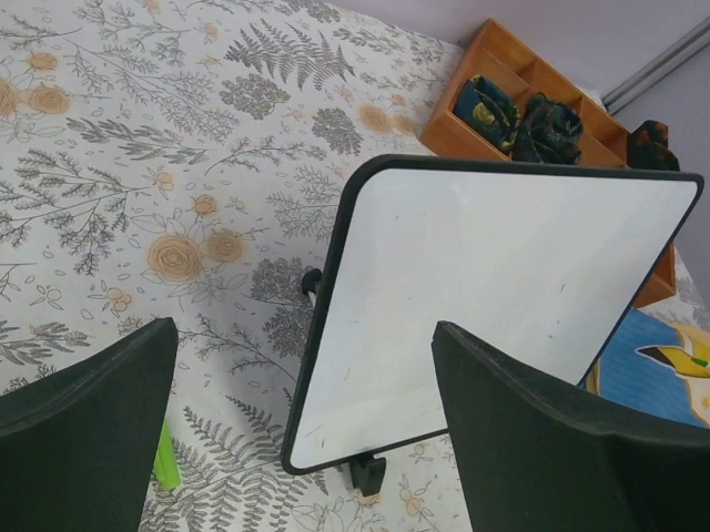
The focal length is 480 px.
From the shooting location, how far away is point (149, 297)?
1.056 feet

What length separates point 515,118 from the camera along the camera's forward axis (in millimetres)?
567

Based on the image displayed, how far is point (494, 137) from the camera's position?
527mm

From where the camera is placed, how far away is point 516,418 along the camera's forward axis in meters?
0.093

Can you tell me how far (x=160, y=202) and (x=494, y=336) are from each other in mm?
263

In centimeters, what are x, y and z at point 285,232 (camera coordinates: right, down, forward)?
(-6.0, -2.9, 40.4)

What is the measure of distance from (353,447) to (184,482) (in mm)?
109

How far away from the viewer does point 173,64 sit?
0.424m

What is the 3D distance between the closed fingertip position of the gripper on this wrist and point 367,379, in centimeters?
14.3

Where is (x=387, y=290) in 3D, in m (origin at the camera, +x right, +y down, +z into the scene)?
(0.016, 0.013, 0.249)

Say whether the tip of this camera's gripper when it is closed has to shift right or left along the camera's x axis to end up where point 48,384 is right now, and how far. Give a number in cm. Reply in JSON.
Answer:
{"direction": "left", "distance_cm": 4.5}

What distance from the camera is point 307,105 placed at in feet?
1.603

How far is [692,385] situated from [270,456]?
50.8cm

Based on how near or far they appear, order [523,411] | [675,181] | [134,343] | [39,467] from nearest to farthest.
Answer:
[39,467], [523,411], [134,343], [675,181]

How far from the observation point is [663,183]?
328mm

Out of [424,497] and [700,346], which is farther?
[700,346]

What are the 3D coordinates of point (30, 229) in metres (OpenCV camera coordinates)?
(-0.218, -0.024, 0.301)

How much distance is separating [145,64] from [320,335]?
319 millimetres

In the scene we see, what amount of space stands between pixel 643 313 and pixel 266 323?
1.647 ft

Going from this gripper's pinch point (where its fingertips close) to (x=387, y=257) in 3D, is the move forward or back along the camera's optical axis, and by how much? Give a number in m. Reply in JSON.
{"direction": "forward", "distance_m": 0.088}

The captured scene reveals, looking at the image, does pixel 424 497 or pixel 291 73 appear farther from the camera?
pixel 291 73

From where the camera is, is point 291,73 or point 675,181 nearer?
point 675,181

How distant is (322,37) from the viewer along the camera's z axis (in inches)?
21.74

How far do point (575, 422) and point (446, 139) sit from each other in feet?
1.622

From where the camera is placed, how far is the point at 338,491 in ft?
1.085

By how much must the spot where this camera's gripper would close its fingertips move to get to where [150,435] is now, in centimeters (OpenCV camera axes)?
(-3.8, 2.4, -3.0)

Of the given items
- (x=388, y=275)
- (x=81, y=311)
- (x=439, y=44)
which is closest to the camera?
(x=388, y=275)
